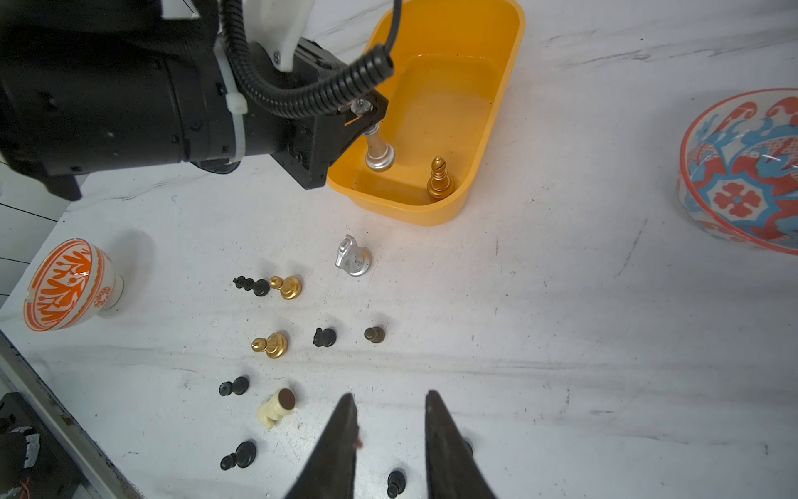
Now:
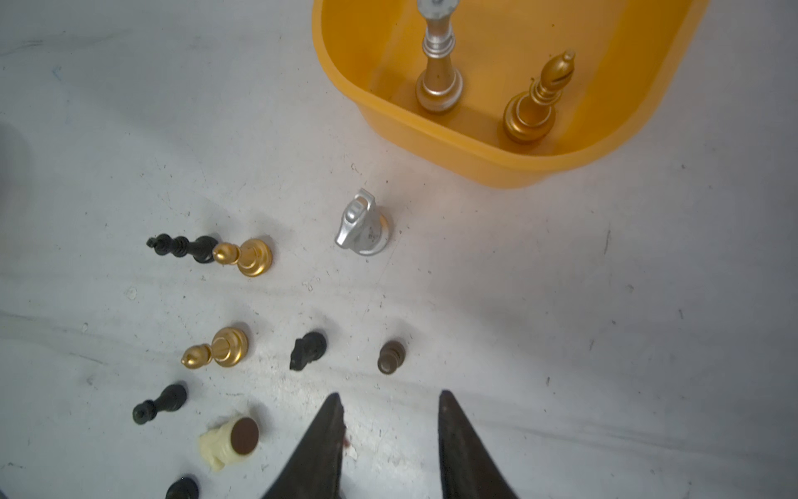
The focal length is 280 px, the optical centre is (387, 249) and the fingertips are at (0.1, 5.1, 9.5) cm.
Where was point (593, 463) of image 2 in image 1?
[507, 386]
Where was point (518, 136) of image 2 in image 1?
[436, 197]
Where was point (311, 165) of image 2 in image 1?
[323, 229]
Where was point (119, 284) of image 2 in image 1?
[206, 318]
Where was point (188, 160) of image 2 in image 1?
[250, 237]
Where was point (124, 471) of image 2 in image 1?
[207, 444]
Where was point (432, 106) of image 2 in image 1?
[387, 188]
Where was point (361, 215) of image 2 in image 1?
[347, 247]
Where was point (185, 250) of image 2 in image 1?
[251, 286]
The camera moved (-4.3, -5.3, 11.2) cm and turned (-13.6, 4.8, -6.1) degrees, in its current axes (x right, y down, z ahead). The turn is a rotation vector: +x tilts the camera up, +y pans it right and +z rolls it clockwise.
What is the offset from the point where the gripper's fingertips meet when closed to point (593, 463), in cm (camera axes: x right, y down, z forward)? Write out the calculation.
Match in image 1: (507, 386)
Lens distortion: small
Corrected for the turn = (507, 386) rotated by (13.6, -4.8, 6.1) degrees = (461, 318)
Shift in y = 318 - 463 = -145 px
Pixels from centre = 318 - 249 = 69 px
Depth = (focal length × move down - pixels from centre × move ahead) / shift = (280 × (-5.3) - 69 × 11.2) / (-145) = (-1484 - 772.8) / (-145) = -2256.8 / (-145) = 15.6 cm
Right of the camera ≈ 11.6 cm
Down from the camera ≈ 11.2 cm
From the fingertips = (right, down, depth) - fingertips = (11.6, 11.2, 15.6) - (0.1, 5.1, 9.5) = (11.5, 6.1, 6.1) cm
Between the fingers? no
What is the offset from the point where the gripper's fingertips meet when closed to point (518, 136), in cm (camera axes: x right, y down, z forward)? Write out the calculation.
Match in image 1: (436, 197)
Lens distortion: small
Corrected for the turn = (436, 197) rotated by (13.6, -4.8, 6.1) degrees = (424, 130)
Shift in x = 424 - 518 = -94 px
Pixels from centre = 424 - 387 = 37 px
Depth = (focal length × move right - pixels from centre × move ahead) / shift = (280 × (-4.3) - 37 × 11.2) / (-94) = (-1204 - 414.4) / (-94) = -1618.4 / (-94) = 17.2 cm
Right of the camera ≈ 8.0 cm
Down from the camera ≈ -6.4 cm
From the fingertips = (right, down, depth) - fingertips = (8.0, -6.4, 17.2) - (0.1, 5.1, 9.5) = (7.9, -11.5, 7.7) cm
Between the fingers? no
